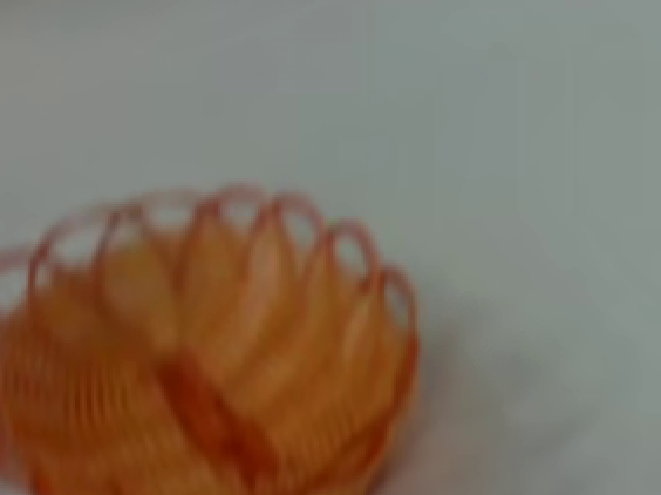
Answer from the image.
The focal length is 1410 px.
Distance from camera to the basket at (x=186, y=369): does it exceed 110 centimetres? Answer in JSON.
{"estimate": false}
Is the surface at (x=48, y=486) at less than 17 centimetres from the camera? Answer in JSON.
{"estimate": false}
The surface at (x=216, y=369) closer than 20 centimetres to the lens? Answer in JSON.
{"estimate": false}
What is the true 3D distance from the surface at (x=636, y=479) to the basket at (x=186, y=369)? Report lengths in centimetres. Answer in JSON.
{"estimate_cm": 15.3}
The surface at (x=216, y=369) from the surface at (x=38, y=235), distance? Report lengths in centimetres. Answer in JSON.
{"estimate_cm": 15.7}
depth of the surface at (x=92, y=59)
Report lengths in centimetres. Answer in JSON.
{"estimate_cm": 70.8}
Report the depth value at the surface at (x=472, y=172). Report lengths in centimetres. Answer in JSON.
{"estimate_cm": 52.6}
I'd like the distance from the camera to the surface at (x=418, y=242). Report lengths in centimetres. Answer in JSON.
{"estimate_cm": 49.9}
